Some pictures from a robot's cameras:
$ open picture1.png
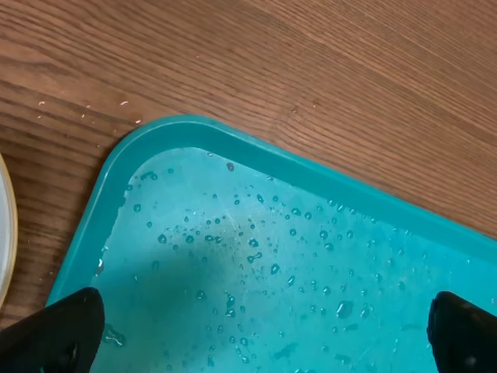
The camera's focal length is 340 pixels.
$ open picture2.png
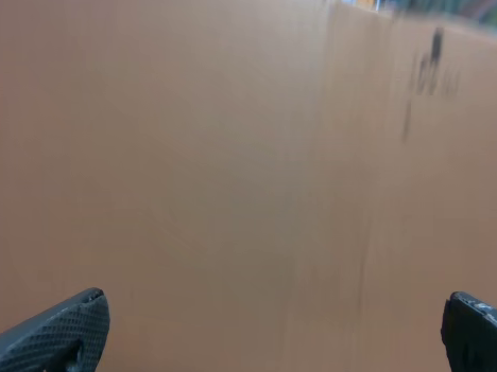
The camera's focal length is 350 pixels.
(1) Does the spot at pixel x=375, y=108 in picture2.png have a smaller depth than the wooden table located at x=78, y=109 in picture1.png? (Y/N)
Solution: N
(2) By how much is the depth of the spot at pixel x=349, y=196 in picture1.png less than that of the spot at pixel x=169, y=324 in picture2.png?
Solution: 0.404 meters
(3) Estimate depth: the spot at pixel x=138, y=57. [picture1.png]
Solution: 0.197 meters
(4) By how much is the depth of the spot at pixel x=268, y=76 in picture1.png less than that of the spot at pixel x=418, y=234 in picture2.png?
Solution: 0.446 meters
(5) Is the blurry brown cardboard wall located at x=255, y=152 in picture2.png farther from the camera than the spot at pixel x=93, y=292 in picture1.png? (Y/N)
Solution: Y
